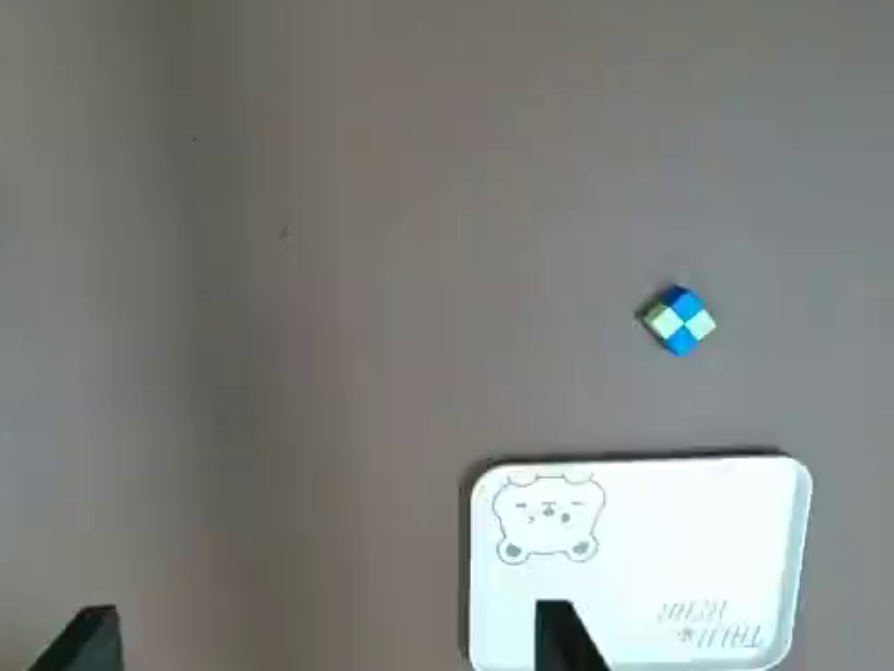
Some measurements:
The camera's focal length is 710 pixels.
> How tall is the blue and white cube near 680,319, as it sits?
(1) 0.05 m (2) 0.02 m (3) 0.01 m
2
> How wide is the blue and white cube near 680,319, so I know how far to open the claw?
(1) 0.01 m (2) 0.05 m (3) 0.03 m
2
